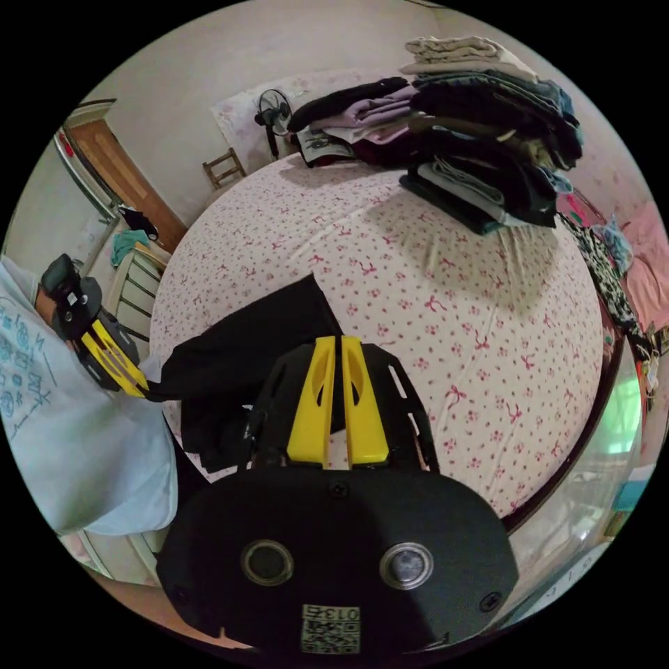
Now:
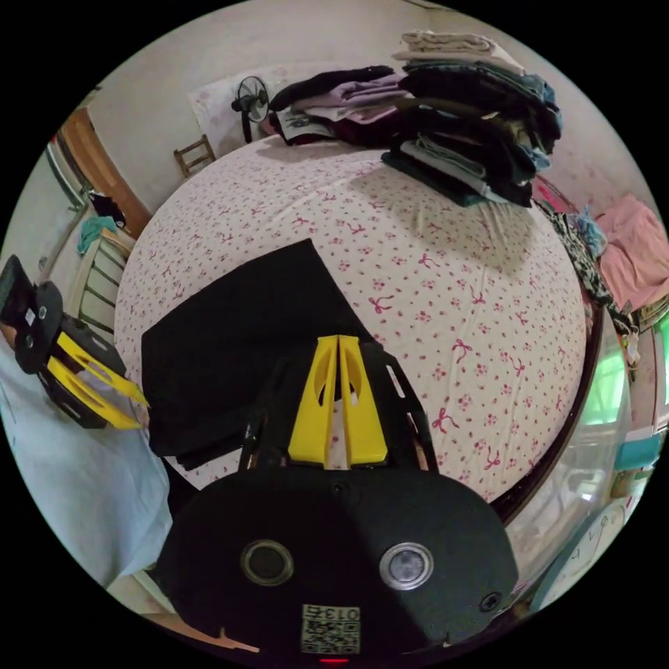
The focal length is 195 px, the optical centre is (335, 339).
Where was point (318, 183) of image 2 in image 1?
[335, 214]
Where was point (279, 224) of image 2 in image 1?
[297, 262]
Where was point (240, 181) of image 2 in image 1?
[263, 208]
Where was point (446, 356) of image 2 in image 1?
[437, 402]
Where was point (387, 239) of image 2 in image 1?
[396, 280]
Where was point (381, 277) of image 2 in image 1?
[386, 322]
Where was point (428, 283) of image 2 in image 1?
[431, 329]
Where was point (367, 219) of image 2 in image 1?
[379, 258]
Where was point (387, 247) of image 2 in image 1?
[396, 289]
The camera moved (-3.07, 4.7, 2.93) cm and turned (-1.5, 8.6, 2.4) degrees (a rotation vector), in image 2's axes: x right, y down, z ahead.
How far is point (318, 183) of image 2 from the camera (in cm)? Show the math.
Same point in image 1: (335, 214)
Lens distortion: too large to triangulate
Estimated depth ≈ 32.8 cm
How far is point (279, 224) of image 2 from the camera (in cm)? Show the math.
Same point in image 1: (297, 262)
Lens distortion: too large to triangulate
Estimated depth ≈ 28.5 cm
